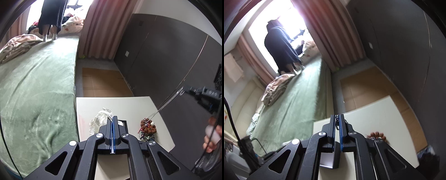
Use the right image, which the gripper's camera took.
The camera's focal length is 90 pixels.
What's the range from the camera to point (377, 61)? Tell me briefly.
Close to 1152 millimetres.
What's the z-distance of point (297, 90) from the camera? Tell me briefly.
About 893 millimetres from the camera.
Determine whether point (361, 63) is positioned farther from the camera than point (377, 46). (Y/N)
Y
